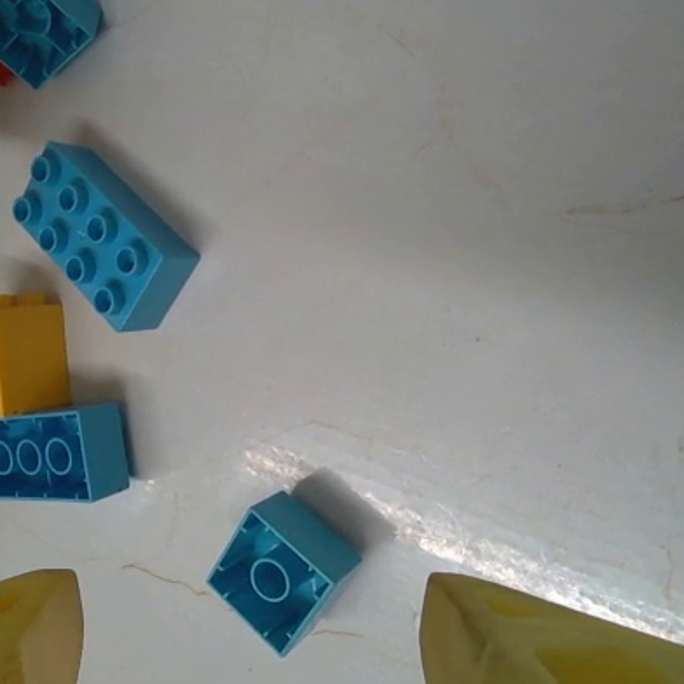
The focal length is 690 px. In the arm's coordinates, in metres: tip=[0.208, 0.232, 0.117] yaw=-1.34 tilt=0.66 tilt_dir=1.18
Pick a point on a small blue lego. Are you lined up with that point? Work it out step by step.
Small blue lego: at (285, 574)
Going straight down, the gripper lands at: (464, 453)
Gap right in the image ≈ -0.042 m
Gap up in the image ≈ -0.036 m
Image right, in the arm's axes = (cos(yaw), sin(yaw)) = (cos(-1.34), sin(-1.34)) = (0.229, -0.973)
Image up, in the arm's axes = (-sin(yaw), cos(yaw)) = (0.973, 0.229)
Move = gap right * image right + gap up * image up = -0.042 * (0.229, -0.973) + (-0.036) * (0.973, 0.229) = (-0.045, 0.033) m
Goal = tip + move = (0.208, 0.232) + (-0.045, 0.033) = (0.163, 0.265) m
Length of the move = sqrt((-0.045)^2 + 0.033^2) = 0.056 m
Lined up (within 0.02 m)? 0.056 >= 0.02, so no
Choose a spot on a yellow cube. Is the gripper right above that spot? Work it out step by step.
Yellow cube: at (6, 355)
Going straight down, the gripper lands at: (464, 453)
Gap right in the image ≈ -0.150 m
Gap up in the image ≈ 0.021 m
Image right, in the arm's axes = (cos(yaw), sin(yaw)) = (cos(-1.34), sin(-1.34)) = (0.229, -0.973)
Image up, in the arm's axes = (-sin(yaw), cos(yaw)) = (0.973, 0.229)
Move = gap right * image right + gap up * image up = -0.150 * (0.229, -0.973) + 0.021 * (0.973, 0.229) = (-0.014, 0.151) m
Goal = tip + move = (0.208, 0.232) + (-0.014, 0.151) = (0.194, 0.383) m
Length of the move = sqrt((-0.014)^2 + 0.151^2) = 0.152 m
Lined up (within 0.02 m)? 0.152 >= 0.02, so no
